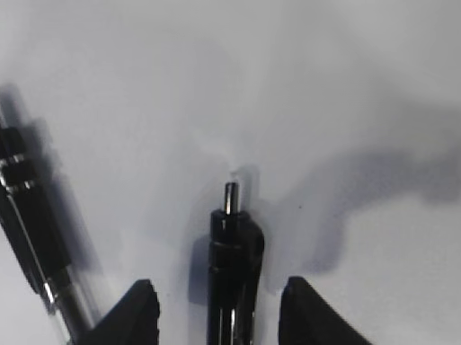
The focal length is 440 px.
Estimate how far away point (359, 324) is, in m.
0.14
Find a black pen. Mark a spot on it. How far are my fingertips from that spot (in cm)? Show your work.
Where the fingertips would meet: at (215, 290), depth: about 12.1 cm
Black pen: at (237, 238), depth: about 12.4 cm
Forward = object depth - fingertip depth = 12.4 - 12.1 = 0.3 cm
Right of the fingertips: about 0.6 cm
Down from the fingertips: about -1.4 cm
Distance = sqrt(forward^2 + right^2 + down^2) = sqrt(0.3^2 + 0.6^2 + (-1.4)^2) = 1.6 cm
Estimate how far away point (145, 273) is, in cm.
13.7
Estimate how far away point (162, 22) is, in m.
0.12
